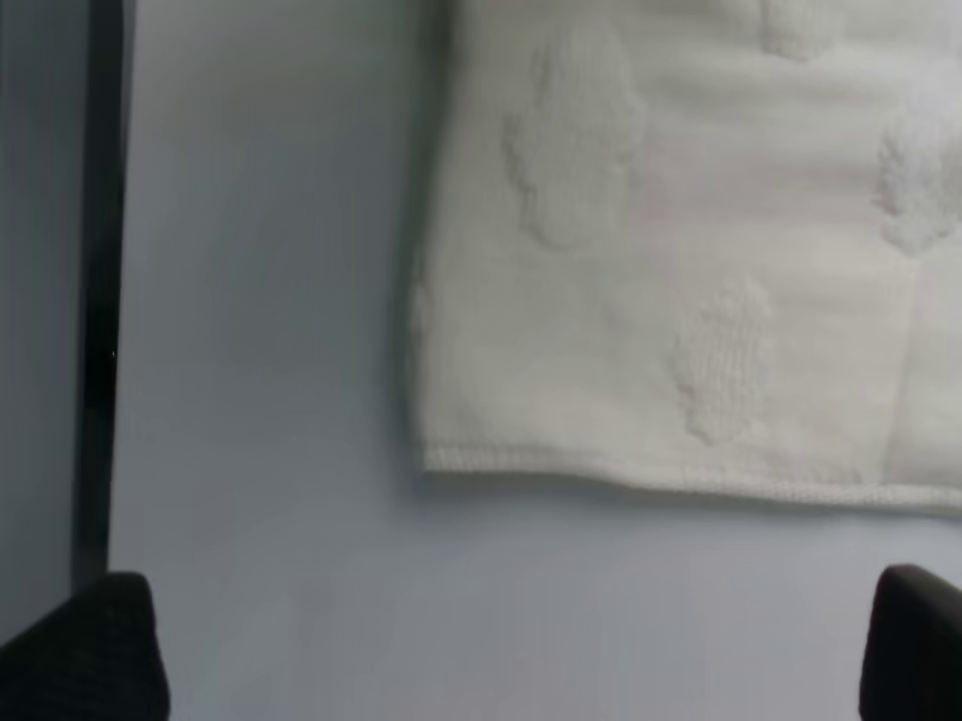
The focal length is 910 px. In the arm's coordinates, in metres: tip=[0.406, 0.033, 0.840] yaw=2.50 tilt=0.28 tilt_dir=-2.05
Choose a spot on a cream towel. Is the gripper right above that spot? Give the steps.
Cream towel: pixel (689, 278)
Spot straight below the gripper: (500, 438)
Error right in the picture ~ 0.044 m
Error up in the picture ~ 0.039 m
Picture right, in the arm's axes = (cos(yaw), sin(yaw)) = (cos(2.50), sin(2.50)) = (-0.801, 0.598)
Picture up, in the arm's axes = (-sin(yaw), cos(yaw)) = (-0.598, -0.801)
Move = error right * picture right + error up * picture up = 0.044 * (-0.801, 0.598) + 0.039 * (-0.598, -0.801) = (-0.059, -0.005) m
Goal = tip + move = (0.406, 0.033) + (-0.059, -0.005) = (0.347, 0.028) m
Distance to move = sqrt((-0.059)**2 + (-0.005)**2) = 0.059 m
Lined up (within 0.02 m)? 0.059 >= 0.02, so no
